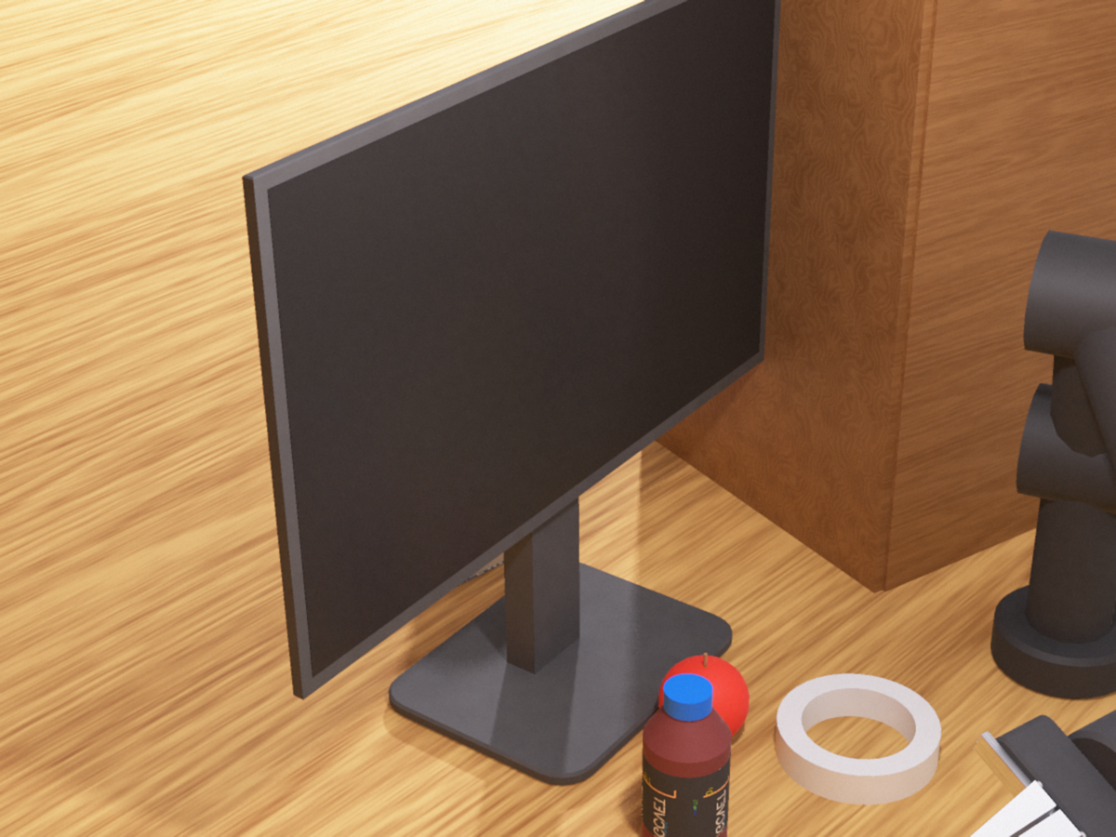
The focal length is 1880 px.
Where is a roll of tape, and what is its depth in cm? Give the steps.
Pixel: (856, 773)
Edge pixels: (776, 739), (939, 739)
Size in pixels = 939 − 776 = 163 px
Real size ≈ 10.8 cm
Depth = focal length × real size ÷ size in pixels = 1880 × 10.8 ÷ 163 = 124.6 cm
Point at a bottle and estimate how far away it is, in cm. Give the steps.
Pixel: (685, 763)
Edge pixels: (643, 755), (730, 755)
Size in pixels = 730 − 643 = 87 px
Real size ≈ 5.3 cm
Depth = focal length × real size ÷ size in pixels = 1880 × 5.3 ÷ 87 = 114.5 cm
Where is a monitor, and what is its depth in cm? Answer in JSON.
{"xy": [512, 362], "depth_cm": 117.4}
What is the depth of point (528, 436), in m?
1.214
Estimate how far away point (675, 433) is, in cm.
160.5
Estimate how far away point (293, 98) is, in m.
2.424
